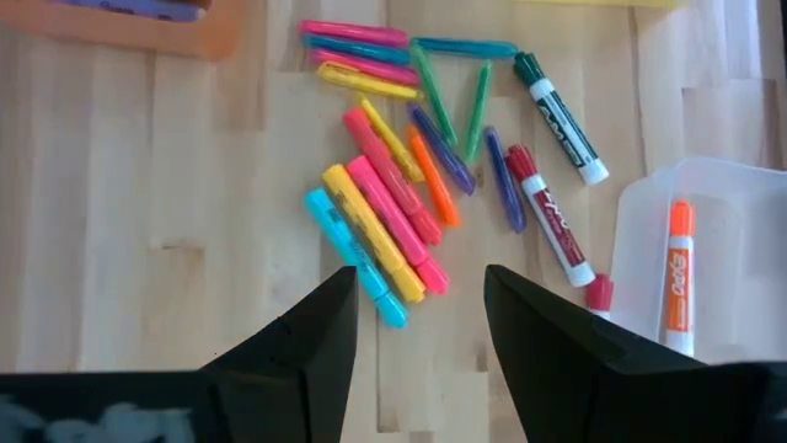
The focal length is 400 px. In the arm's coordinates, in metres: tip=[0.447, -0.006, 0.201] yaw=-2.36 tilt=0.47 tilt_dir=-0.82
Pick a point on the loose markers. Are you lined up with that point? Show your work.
Loose markers: pixel (383, 234)
Where the gripper would land: (399, 272)
Error right in the image ≈ -0.013 m
Error up in the image ≈ 0.028 m
Image right, in the arm's axes = (cos(yaw), sin(yaw)) = (cos(-2.36), sin(-2.36)) = (-0.710, -0.704)
Image up, in the arm's axes = (-sin(yaw), cos(yaw)) = (0.704, -0.710)
Move = error right × image right + error up × image up = -0.013 × (-0.710, -0.704) + 0.028 × (0.704, -0.710) = (0.029, -0.011) m
Goal = tip + move = (0.447, -0.006) + (0.029, -0.011) = (0.476, -0.017) m
Distance to move = √(0.029² + (-0.011)²) = 0.031 m
Lined up (within 0.02 m)? 0.031 ≥ 0.02, so no
